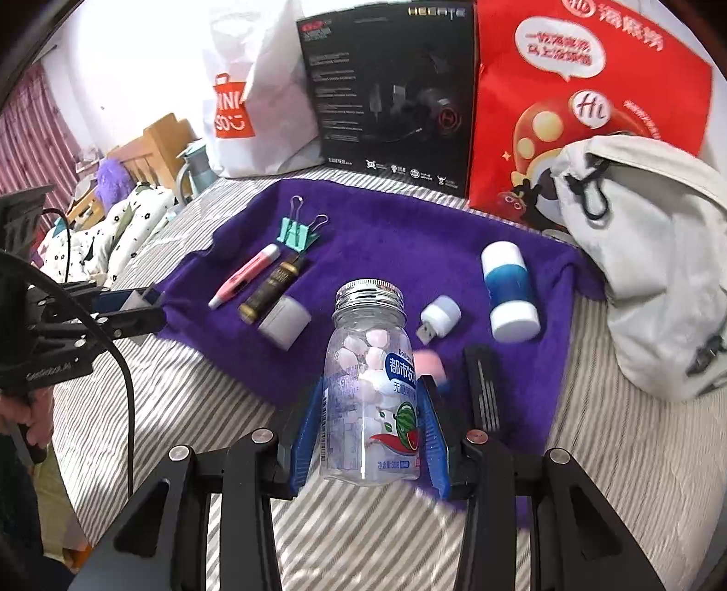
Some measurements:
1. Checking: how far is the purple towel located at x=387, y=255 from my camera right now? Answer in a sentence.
From the viewpoint of this photo, the purple towel located at x=387, y=255 is 25.9 cm away.
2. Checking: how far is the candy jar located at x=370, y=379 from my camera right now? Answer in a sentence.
From the viewpoint of this photo, the candy jar located at x=370, y=379 is 9.3 cm away.
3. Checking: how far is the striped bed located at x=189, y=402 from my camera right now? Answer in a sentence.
From the viewpoint of this photo, the striped bed located at x=189, y=402 is 20.0 cm away.
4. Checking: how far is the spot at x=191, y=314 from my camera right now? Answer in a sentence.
From the viewpoint of this photo, the spot at x=191, y=314 is 23.7 cm away.
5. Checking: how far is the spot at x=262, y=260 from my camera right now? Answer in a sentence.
From the viewpoint of this photo, the spot at x=262, y=260 is 26.6 cm away.
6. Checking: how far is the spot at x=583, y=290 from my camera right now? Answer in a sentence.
From the viewpoint of this photo, the spot at x=583, y=290 is 20.2 cm away.
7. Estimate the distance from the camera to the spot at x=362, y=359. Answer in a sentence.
The distance between the lens and the spot at x=362, y=359 is 9.8 cm.
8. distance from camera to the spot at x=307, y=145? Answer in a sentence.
The picture puts the spot at x=307, y=145 at a depth of 36.8 cm.
